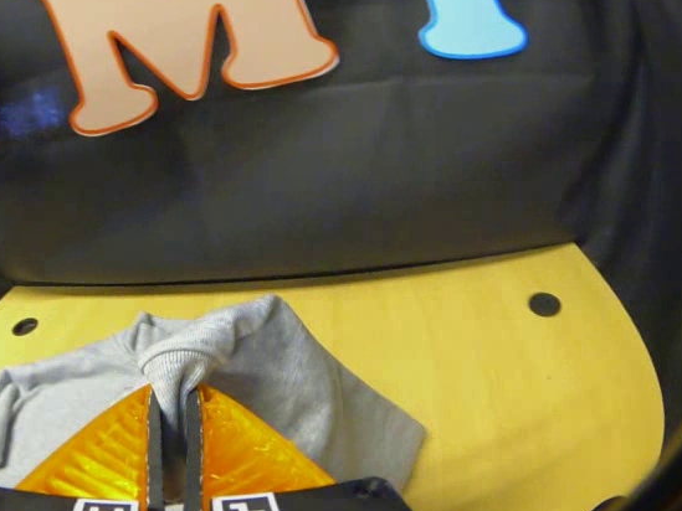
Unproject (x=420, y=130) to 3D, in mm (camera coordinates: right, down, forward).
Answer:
(118, -178, 510)

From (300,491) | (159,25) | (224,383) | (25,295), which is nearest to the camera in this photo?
(300,491)

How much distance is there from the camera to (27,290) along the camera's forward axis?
2.071ft

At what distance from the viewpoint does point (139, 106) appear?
1.385 feet

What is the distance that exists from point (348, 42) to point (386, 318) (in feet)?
1.346

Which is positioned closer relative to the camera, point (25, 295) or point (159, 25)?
point (159, 25)

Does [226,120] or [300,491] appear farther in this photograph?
[226,120]

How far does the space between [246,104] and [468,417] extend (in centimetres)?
49.8

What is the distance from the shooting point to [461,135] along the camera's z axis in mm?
518

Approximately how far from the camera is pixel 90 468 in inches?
2.78

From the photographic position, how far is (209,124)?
46.3 cm

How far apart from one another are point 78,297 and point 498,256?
2.504 ft

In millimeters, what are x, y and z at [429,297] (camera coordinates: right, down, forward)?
(137, 70, 592)

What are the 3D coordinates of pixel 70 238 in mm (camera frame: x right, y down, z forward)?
(-428, -25, 529)

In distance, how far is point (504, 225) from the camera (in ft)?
2.010

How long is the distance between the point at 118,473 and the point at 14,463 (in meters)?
0.432

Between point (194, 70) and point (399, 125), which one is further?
point (399, 125)

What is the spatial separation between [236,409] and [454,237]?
54.8 centimetres

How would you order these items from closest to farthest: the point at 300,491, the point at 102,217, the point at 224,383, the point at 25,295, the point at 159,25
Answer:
the point at 300,491, the point at 224,383, the point at 159,25, the point at 102,217, the point at 25,295

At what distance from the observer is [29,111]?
0.380 meters

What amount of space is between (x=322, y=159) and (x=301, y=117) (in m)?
0.069

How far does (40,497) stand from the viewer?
0.164 feet

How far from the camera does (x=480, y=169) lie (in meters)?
0.547
